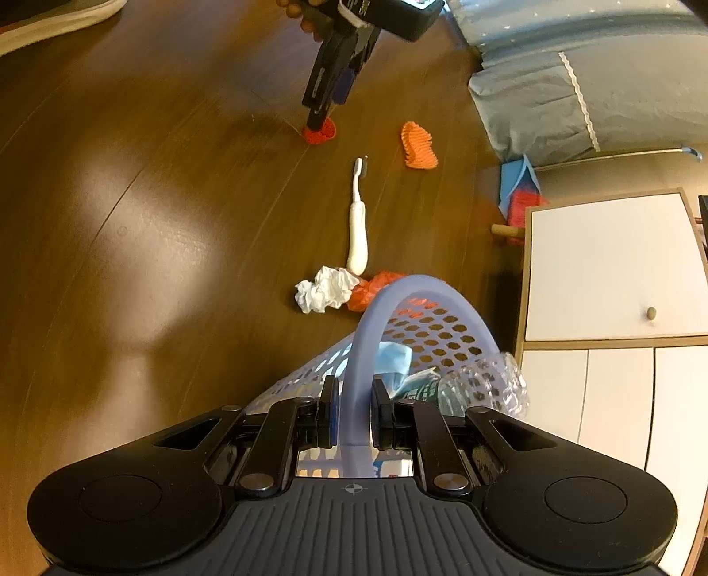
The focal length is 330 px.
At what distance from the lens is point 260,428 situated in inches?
3.01

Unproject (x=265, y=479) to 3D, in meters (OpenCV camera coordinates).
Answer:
(-0.016, 0.033, 0.055)

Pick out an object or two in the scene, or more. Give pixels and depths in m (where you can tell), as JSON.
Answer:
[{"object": "white cabinet", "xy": [615, 275], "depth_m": 0.519}, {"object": "cap", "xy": [323, 133]}, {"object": "lavender basket", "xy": [412, 310]}]

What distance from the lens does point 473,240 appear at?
726 mm

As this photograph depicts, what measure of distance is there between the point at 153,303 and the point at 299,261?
0.554ft

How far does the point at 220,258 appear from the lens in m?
0.294

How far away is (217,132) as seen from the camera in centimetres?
29.1

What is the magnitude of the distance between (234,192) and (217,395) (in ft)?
0.652

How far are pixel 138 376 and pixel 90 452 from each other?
0.085 m

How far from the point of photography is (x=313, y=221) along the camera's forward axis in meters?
0.380

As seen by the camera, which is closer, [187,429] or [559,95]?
[187,429]

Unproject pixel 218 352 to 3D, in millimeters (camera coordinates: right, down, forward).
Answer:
(-125, 43, 287)

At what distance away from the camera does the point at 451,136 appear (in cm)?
69.2

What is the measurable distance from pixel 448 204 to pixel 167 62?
0.572m

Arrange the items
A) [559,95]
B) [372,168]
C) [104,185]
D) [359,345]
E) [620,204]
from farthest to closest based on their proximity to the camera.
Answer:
[559,95], [620,204], [372,168], [104,185], [359,345]

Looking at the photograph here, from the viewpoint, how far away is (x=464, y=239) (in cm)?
69.0

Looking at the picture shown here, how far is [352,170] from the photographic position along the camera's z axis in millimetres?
433

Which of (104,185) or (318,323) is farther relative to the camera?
(318,323)
